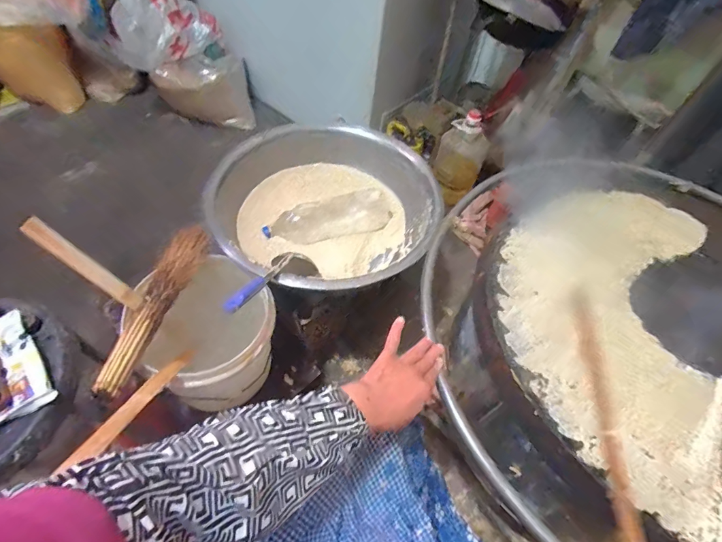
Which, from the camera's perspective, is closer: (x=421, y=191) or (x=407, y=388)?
(x=407, y=388)

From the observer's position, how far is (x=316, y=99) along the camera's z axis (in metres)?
1.895

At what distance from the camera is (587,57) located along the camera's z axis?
109.6cm

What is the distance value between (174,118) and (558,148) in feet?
4.794

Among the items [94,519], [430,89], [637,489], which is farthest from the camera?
[430,89]

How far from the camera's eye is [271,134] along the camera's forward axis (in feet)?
3.315

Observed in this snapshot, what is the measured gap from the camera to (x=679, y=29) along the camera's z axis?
3.238 ft

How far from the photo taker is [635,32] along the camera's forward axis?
1.025m

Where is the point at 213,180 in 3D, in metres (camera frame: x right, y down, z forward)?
(-0.355, -0.218, 0.917)

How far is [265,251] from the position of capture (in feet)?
2.991

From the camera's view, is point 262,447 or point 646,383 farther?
point 646,383

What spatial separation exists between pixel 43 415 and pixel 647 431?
78.2cm

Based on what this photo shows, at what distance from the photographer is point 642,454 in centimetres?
46.7

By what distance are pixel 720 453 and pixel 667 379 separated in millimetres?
96

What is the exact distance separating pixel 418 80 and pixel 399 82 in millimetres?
74

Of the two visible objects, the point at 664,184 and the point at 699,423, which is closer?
the point at 699,423

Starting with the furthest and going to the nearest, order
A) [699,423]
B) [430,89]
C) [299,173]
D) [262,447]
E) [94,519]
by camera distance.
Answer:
[430,89] > [299,173] > [699,423] > [262,447] > [94,519]

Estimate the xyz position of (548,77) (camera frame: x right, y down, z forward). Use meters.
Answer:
(0.564, -0.583, 1.156)

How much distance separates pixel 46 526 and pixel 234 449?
12.6 cm

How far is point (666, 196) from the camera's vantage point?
0.770m

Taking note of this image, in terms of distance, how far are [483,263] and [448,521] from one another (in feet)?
1.399

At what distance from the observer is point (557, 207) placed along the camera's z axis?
702mm

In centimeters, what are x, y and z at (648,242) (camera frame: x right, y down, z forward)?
(50.3, -5.0, 67.0)
